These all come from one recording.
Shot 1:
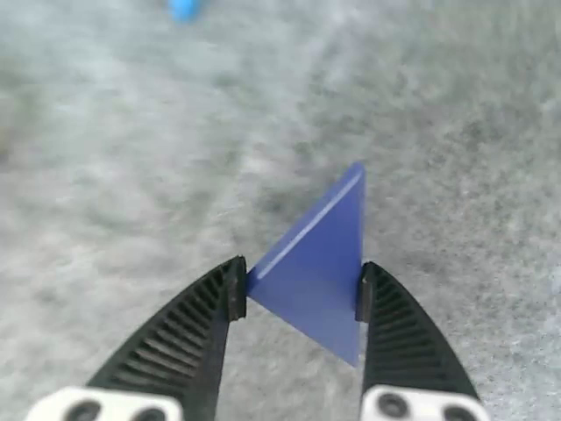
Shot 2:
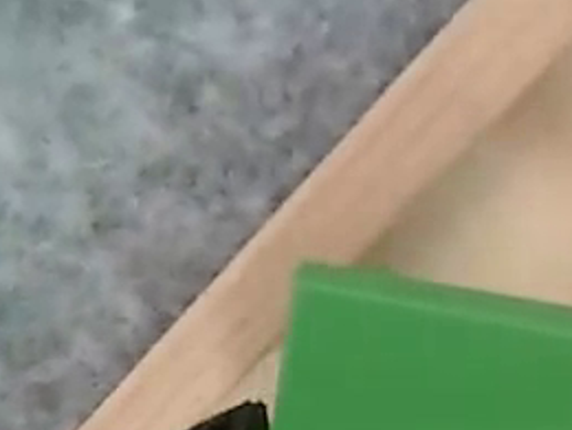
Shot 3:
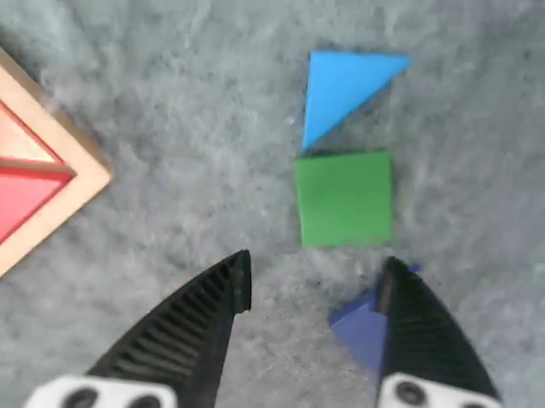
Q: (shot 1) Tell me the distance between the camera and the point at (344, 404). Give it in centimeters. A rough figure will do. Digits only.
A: 18
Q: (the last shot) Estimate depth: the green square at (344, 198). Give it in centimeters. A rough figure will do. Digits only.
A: 15
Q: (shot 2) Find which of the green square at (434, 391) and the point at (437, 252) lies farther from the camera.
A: point at (437, 252)
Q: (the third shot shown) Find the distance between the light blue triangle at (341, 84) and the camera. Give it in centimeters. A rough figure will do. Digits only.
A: 14
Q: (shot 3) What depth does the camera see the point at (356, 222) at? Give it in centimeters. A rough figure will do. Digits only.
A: 15
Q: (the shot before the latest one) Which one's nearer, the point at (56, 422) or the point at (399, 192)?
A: point at (399, 192)
